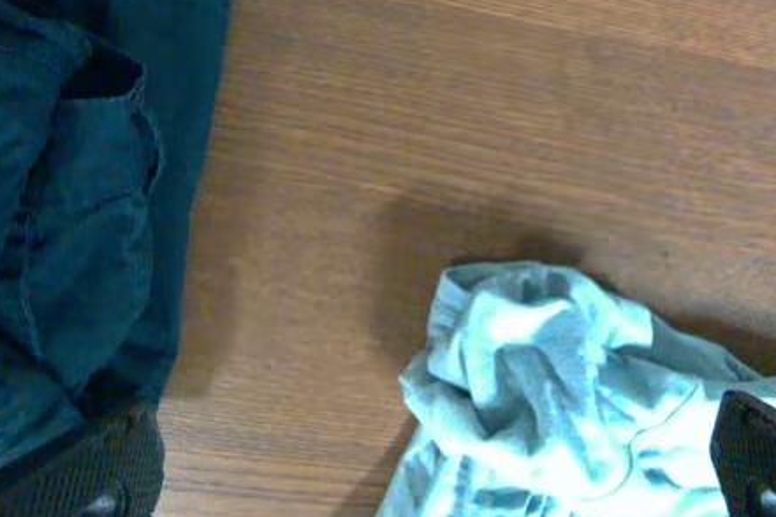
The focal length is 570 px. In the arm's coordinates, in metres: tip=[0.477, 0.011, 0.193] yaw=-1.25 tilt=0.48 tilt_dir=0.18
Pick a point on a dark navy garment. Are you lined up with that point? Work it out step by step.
Dark navy garment: at (50, 36)
Going straight down, the gripper lands at: (410, 296)
Error right in the picture ≈ -0.135 m
Error up in the picture ≈ 0.104 m
Picture right, in the arm's axes = (cos(yaw), sin(yaw)) = (cos(-1.25), sin(-1.25)) = (0.315, -0.949)
Picture up, in the arm's axes = (-sin(yaw), cos(yaw)) = (0.949, 0.315)
Move = error right · picture right + error up · picture up = -0.135 · (0.315, -0.949) + 0.104 · (0.949, 0.315) = (0.056, 0.161) m
New position = tip + move = (0.477, 0.011) + (0.056, 0.161) = (0.533, 0.172) m
Distance to move = √(0.056² + 0.161²) = 0.170 m
Lined up (within 0.02 m)? 0.170 ≥ 0.02, so no
